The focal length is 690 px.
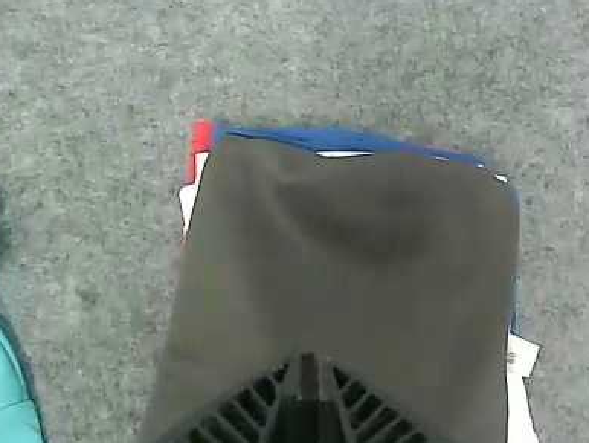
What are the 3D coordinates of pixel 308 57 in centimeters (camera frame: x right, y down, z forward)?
(0.9, -9.1, 39.3)

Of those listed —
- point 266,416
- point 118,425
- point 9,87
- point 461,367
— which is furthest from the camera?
point 9,87

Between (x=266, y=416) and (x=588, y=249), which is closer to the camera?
(x=266, y=416)

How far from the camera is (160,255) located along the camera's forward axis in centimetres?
34.9

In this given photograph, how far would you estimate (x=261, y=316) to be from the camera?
0.934 feet

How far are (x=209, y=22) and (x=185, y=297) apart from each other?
171mm

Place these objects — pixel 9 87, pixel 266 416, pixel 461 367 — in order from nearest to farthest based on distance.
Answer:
pixel 266 416 → pixel 461 367 → pixel 9 87

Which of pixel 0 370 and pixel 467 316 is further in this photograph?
pixel 0 370

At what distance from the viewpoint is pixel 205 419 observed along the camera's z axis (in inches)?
4.31

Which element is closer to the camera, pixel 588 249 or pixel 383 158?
pixel 383 158

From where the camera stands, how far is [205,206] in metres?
0.304

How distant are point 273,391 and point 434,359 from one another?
0.528 feet

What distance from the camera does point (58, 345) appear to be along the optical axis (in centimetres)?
33.2

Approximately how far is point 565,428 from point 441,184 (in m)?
0.156

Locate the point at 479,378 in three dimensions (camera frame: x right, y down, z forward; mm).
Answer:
(74, 63, 266)

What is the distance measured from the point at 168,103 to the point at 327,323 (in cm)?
16.1

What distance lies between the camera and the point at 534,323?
35.8 cm

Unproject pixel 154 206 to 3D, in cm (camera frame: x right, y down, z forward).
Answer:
(-7.0, -0.7, 35.7)

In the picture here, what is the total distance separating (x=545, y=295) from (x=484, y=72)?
0.136m

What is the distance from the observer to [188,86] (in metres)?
0.380

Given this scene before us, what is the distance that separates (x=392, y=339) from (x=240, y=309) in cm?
6.4

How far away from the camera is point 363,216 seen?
28.7 cm

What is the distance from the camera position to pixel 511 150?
0.388 m
